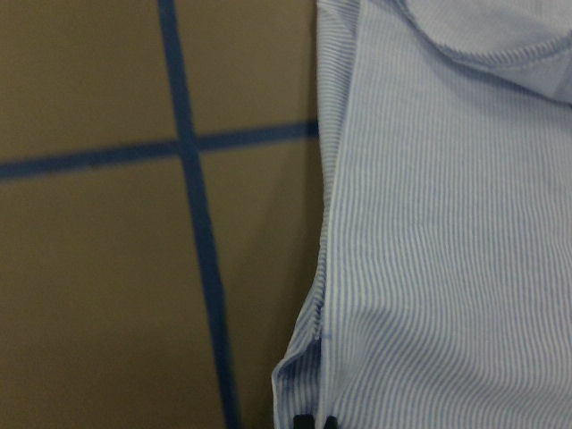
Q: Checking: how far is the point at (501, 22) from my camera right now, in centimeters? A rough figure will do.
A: 25
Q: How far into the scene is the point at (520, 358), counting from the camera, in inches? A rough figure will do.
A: 8
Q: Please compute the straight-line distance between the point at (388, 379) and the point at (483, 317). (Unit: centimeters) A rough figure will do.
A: 6
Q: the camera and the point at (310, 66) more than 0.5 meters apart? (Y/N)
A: N.
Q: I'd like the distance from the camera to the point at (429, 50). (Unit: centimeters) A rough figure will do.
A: 24
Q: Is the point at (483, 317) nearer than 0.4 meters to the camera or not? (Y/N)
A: Y.
